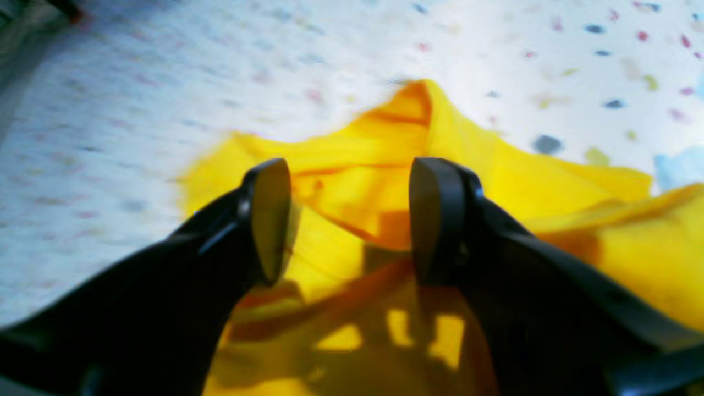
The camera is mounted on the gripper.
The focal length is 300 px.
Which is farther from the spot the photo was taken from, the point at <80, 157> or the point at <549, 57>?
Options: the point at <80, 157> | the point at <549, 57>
the point at <80, 157>

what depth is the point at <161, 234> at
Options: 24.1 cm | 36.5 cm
24.1 cm

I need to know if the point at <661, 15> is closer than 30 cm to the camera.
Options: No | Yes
Yes

